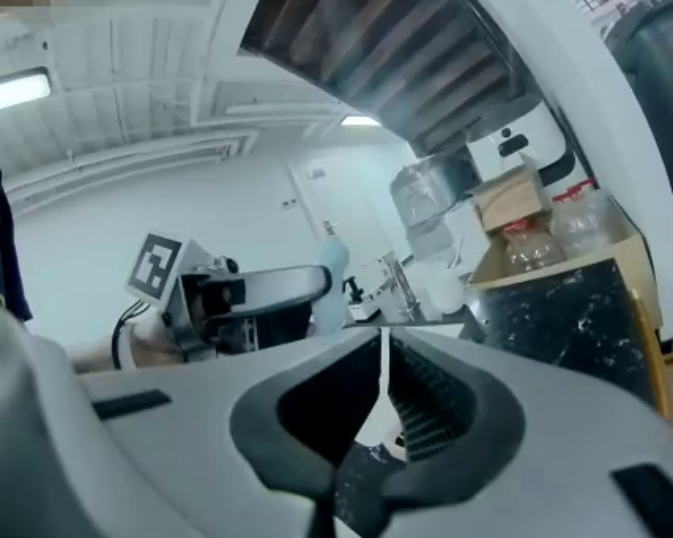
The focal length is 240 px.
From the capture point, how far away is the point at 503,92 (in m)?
1.41

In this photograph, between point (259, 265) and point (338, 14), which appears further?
point (259, 265)

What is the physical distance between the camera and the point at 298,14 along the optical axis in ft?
3.60

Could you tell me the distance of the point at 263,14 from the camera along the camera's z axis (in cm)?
109.9

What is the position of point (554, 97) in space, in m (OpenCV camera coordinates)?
(1.294, -0.992, 0.796)

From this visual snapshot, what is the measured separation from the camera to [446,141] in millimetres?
2107

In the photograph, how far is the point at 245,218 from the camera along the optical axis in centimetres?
259.8

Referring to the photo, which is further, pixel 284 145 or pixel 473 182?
pixel 284 145

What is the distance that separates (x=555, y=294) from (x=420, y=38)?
194.1cm

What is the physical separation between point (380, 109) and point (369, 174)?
1.77 meters

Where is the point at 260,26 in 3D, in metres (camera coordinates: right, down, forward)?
(-0.676, -1.693, 1.185)

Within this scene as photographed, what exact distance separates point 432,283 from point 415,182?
1297 millimetres

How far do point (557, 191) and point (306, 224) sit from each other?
2614 millimetres

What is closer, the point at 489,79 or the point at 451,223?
the point at 451,223

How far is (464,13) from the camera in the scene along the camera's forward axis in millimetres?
868

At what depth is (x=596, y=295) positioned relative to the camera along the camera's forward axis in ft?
0.78

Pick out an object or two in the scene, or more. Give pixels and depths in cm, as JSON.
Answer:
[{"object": "soap", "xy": [333, 262], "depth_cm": 19.8}]

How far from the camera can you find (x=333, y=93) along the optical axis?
171.0 cm
